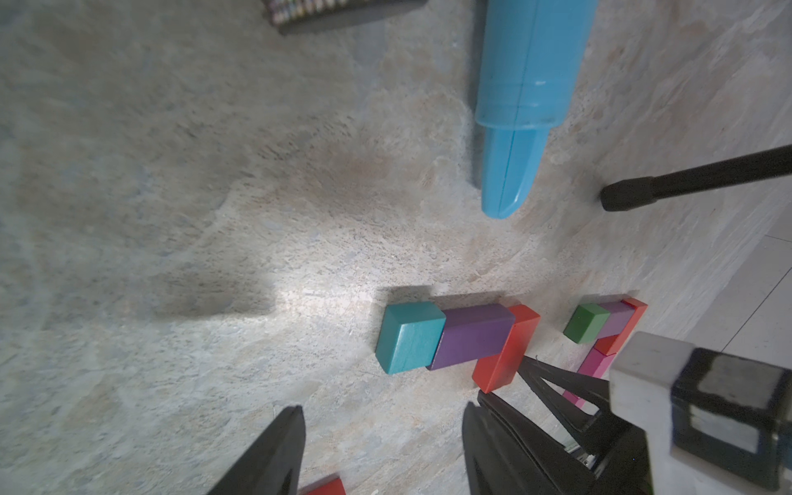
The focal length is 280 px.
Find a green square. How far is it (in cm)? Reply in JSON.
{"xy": [590, 317], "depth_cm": 23.7}
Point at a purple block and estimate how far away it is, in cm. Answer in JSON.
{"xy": [477, 328], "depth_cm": 15.7}
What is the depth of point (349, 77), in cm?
8.8
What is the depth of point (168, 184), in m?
0.079
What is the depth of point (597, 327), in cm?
24.7
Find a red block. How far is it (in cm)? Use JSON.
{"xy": [496, 368], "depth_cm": 19.0}
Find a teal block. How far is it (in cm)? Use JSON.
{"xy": [413, 322], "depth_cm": 13.3}
